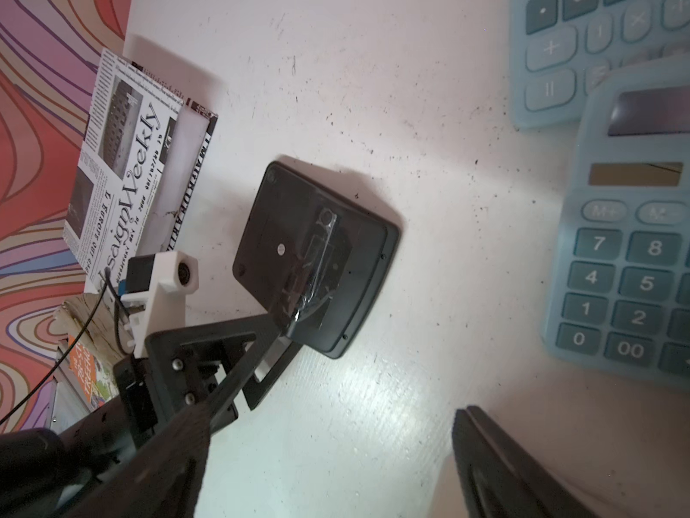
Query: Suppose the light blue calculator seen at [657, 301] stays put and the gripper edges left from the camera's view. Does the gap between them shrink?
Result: No
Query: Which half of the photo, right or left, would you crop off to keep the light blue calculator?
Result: Left
